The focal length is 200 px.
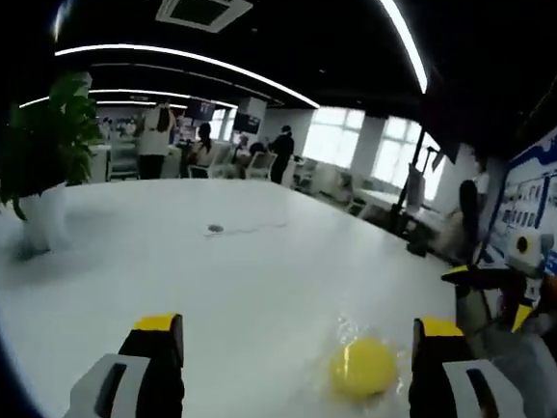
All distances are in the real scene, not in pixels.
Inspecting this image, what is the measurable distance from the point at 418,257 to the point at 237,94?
674.3 cm

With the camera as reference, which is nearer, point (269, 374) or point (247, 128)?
point (269, 374)

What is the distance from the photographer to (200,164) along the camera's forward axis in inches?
100.07

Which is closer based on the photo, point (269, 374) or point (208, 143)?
point (269, 374)

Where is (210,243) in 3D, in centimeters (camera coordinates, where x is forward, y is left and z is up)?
(43.3, 15.2, -7.5)

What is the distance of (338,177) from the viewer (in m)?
4.738

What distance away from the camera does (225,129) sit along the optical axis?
6046 mm

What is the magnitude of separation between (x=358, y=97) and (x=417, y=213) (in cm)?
399.0

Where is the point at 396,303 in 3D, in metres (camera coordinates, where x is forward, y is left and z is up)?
(0.338, -0.242, -0.195)

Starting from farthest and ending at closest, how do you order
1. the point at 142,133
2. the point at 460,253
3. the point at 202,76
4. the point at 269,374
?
1. the point at 202,76
2. the point at 142,133
3. the point at 460,253
4. the point at 269,374

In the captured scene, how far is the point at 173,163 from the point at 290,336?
9.983 ft

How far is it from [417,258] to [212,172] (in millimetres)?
2493

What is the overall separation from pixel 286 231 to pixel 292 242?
2.76 inches

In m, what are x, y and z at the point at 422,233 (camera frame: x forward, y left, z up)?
(0.758, -0.654, -0.103)

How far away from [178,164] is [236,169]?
37.51 inches

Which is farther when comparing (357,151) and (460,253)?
(357,151)

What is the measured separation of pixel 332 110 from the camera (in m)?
5.002

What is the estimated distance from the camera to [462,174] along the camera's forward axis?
2.831 meters

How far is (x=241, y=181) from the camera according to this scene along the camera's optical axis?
1128mm

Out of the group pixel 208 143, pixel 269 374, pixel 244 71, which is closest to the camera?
pixel 269 374

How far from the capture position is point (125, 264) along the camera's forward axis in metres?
0.281

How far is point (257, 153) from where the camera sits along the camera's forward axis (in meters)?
2.958

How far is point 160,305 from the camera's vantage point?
0.231 metres
